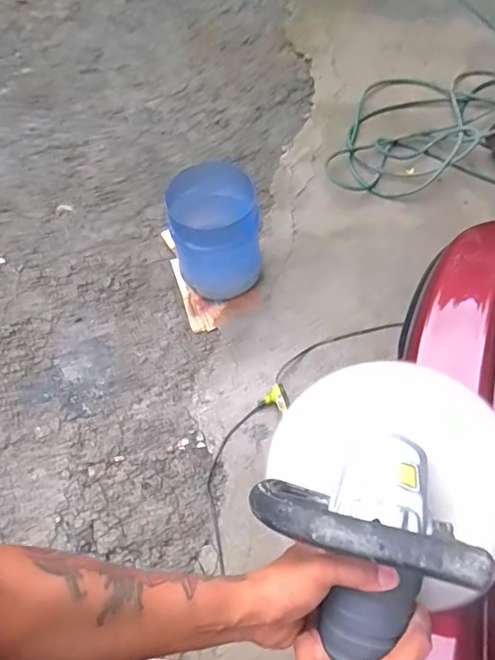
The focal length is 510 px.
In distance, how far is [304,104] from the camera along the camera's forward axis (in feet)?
6.797

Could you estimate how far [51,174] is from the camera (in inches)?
74.42

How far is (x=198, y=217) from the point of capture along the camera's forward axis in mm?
1443

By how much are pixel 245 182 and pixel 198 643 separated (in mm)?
1250

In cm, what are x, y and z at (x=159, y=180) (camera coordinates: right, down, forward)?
(-32.4, -55.1, 188.5)

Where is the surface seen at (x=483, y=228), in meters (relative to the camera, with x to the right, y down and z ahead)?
(0.361, -0.154, 0.801)

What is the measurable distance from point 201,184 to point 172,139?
628 millimetres

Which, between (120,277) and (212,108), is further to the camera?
(212,108)

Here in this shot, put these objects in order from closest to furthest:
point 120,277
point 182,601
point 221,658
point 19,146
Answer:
point 182,601
point 221,658
point 120,277
point 19,146

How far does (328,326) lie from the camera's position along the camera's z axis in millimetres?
1500

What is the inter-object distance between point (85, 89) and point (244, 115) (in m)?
0.757

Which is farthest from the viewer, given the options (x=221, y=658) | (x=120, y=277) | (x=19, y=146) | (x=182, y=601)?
(x=19, y=146)

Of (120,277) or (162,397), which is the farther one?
(120,277)

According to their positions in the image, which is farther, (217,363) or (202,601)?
(217,363)

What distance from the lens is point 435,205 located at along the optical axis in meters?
1.722

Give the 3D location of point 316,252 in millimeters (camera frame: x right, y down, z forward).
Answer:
(220, -249, 1653)

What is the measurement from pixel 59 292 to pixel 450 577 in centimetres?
145.8

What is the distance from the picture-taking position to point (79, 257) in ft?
5.457

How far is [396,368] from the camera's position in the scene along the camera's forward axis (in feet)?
1.833

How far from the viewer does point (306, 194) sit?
5.858ft

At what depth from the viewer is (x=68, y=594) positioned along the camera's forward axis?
0.335 meters

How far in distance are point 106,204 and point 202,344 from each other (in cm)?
64.4

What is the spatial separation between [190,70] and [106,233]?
845mm
